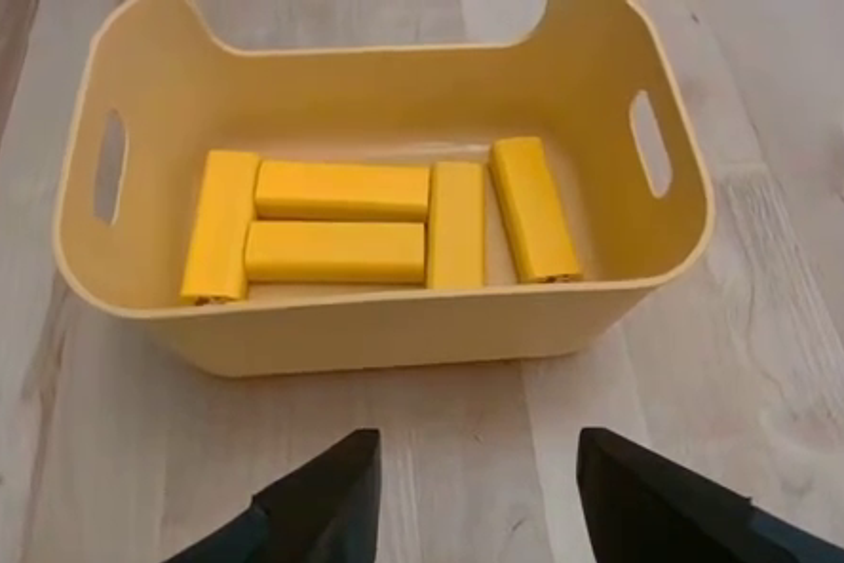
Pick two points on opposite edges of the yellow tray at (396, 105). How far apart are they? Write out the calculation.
Real size ≈ 20.2 cm
Opposite edges: (61, 188), (708, 188)
Size in pixels = 708 - 61 = 647 px
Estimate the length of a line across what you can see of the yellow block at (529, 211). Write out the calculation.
Real size ≈ 2.5 cm
Opposite edges: (505, 218), (560, 204)
Size in pixels = √((560 - 505)² + (218 - 204)²) = 57 px
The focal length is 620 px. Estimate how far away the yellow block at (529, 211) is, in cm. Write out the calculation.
Distance = focal length · real size / size in pixels = 620 · 2.5 / 57 = 27.2 cm
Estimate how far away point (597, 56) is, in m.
0.247
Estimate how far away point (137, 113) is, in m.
0.232
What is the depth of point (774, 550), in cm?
6.4
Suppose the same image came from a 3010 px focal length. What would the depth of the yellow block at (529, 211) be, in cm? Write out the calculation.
Distance = focal length · real size / size in pixels = 3010 · 2.5 / 57 = 132.0 cm
